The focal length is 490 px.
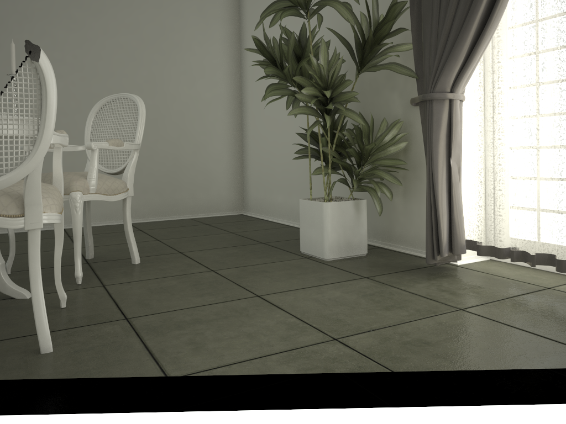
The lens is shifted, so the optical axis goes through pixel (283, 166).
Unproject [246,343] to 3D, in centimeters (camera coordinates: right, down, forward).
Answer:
(-12, 61, 167)

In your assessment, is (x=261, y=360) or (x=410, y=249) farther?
(x=410, y=249)

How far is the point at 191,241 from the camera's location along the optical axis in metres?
3.71

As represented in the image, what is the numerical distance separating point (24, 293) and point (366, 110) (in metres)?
2.39

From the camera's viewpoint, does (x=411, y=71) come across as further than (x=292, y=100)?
No

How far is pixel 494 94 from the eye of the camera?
8.17ft

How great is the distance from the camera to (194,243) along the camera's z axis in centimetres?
361

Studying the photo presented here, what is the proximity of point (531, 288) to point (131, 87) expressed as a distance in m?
3.93

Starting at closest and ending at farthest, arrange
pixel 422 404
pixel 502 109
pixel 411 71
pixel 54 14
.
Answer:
pixel 422 404
pixel 502 109
pixel 411 71
pixel 54 14

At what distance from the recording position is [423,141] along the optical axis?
2791 millimetres

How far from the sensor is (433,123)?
2491 millimetres

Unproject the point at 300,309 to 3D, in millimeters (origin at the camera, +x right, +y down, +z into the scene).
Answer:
(72, 596, 2024)

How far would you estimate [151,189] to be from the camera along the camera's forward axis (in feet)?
16.2

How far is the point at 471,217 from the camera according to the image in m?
2.69

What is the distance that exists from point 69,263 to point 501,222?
8.22 ft

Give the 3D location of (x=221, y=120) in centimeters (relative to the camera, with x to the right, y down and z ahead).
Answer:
(-67, -49, 529)

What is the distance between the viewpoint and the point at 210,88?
5233 mm

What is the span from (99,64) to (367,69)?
292 centimetres

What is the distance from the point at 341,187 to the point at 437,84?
1.47 metres

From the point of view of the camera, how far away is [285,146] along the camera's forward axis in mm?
4547

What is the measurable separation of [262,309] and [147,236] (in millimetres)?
2236

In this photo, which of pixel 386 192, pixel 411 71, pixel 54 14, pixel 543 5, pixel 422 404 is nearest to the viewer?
pixel 422 404

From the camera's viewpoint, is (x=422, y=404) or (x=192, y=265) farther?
(x=192, y=265)
